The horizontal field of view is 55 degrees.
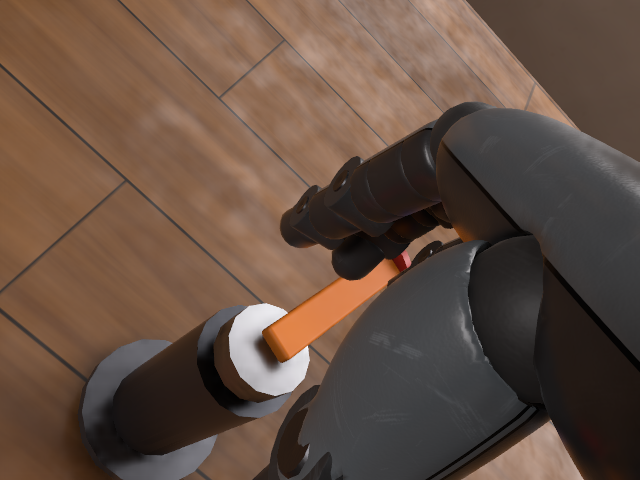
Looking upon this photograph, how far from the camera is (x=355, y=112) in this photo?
2.110 feet

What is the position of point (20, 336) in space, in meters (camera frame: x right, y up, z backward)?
(-0.176, -0.057, -0.361)

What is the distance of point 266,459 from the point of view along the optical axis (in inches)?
16.59

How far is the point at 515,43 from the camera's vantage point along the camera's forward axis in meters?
2.106

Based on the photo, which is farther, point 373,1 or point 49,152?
point 373,1

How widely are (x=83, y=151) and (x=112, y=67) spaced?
86 mm

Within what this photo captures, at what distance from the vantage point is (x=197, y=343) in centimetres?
28.7

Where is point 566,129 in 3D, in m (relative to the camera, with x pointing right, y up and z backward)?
(0.043, 0.019, -0.107)

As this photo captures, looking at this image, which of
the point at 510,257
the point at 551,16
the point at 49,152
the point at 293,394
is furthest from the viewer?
the point at 551,16

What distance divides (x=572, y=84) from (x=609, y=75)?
0.387 ft

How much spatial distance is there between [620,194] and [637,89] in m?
2.258

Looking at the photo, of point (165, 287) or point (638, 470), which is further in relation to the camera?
point (165, 287)

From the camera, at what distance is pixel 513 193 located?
95 millimetres

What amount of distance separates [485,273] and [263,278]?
403 mm

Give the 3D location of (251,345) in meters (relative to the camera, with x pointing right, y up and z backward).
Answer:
(-0.031, -0.048, -0.280)

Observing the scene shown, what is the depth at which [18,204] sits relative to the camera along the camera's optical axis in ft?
1.288

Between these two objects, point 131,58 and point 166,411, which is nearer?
point 166,411

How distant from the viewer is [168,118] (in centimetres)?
49.3

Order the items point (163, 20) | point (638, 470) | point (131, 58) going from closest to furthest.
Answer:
point (638, 470) → point (131, 58) → point (163, 20)

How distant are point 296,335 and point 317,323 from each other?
0.59 inches

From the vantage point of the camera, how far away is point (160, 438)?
1.103 feet

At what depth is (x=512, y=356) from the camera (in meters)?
0.083

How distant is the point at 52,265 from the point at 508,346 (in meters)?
0.363
